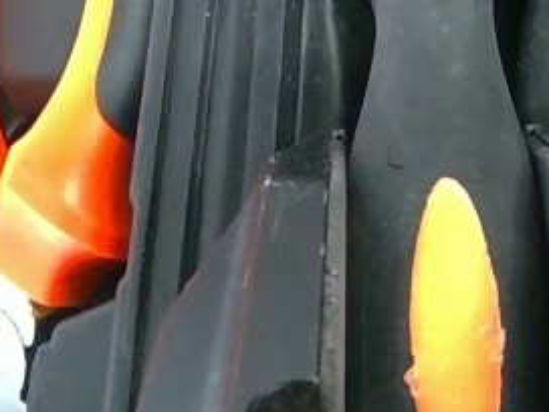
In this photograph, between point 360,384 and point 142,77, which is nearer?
point 360,384

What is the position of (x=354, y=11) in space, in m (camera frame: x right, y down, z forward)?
(0.011, -0.028, 0.110)

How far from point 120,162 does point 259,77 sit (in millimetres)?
25

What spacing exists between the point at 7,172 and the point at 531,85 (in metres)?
0.074

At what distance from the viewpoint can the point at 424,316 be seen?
0.254 ft

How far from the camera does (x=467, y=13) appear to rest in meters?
0.086

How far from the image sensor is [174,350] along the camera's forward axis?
66mm

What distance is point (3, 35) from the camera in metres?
0.136

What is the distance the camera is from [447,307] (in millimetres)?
77

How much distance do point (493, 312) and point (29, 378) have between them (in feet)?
0.222

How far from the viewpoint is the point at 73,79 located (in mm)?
119

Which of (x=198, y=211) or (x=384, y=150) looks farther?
(x=198, y=211)

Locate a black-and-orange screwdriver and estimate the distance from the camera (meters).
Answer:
[426, 297], 0.078 meters

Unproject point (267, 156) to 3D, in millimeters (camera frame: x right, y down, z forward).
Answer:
(-1, -7, 104)

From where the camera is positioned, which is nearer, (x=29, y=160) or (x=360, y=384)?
(x=360, y=384)

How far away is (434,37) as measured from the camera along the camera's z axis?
0.283 feet

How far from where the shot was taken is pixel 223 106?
107mm
